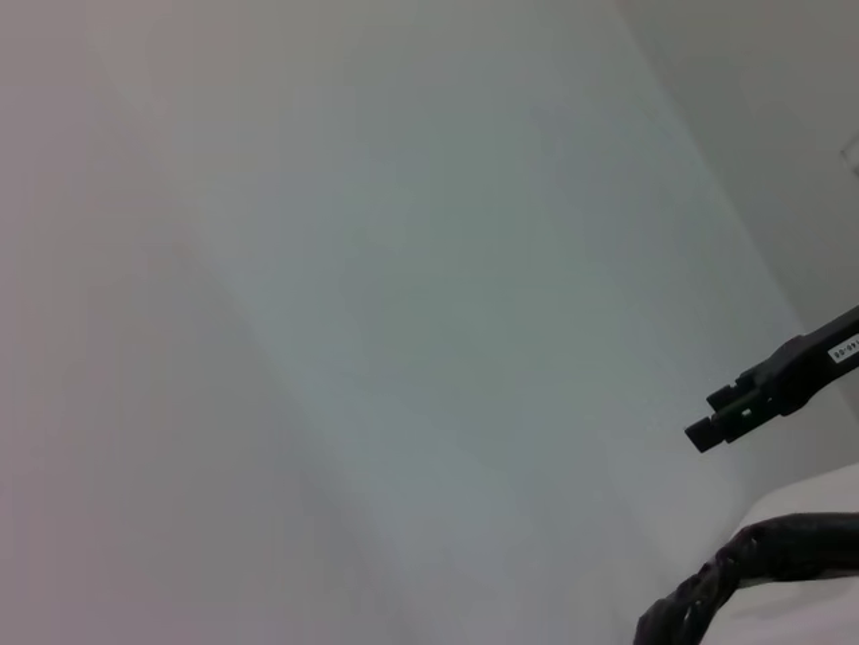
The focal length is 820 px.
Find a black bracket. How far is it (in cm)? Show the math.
Pixel: (777, 390)
Opposite edges: (765, 359), (799, 409)
Size in the image = sqrt((799 - 765)^2 + (409 - 359)^2) = 60 px
True size: about 2.4 cm
Depth = focal length * true size / size in the image = 820 * 2.4 / 60 = 32.8 cm
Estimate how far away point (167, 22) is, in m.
0.469
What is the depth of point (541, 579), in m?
0.483
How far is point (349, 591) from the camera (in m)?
0.416
